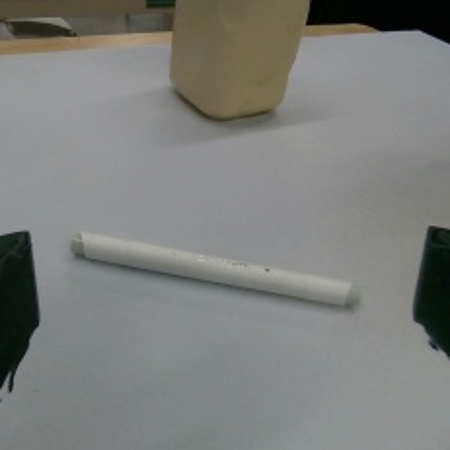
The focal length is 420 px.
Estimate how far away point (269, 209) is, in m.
0.267
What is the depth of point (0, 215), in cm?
23.6
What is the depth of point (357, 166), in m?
0.317
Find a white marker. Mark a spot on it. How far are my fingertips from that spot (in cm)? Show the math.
Where the fingertips would meet: pixel (217, 250), depth: about 11.4 cm
White marker: pixel (139, 256), depth: about 21.3 cm
Forward = object depth - fingertip depth = 21.3 - 11.4 = 9.9 cm
Right of the fingertips: about -3.1 cm
Down from the fingertips: about 1.0 cm
Total distance = sqrt(forward^2 + right^2 + down^2) = sqrt(9.9^2 + (-3.1)^2 + 1.0^2) = 10.4 cm
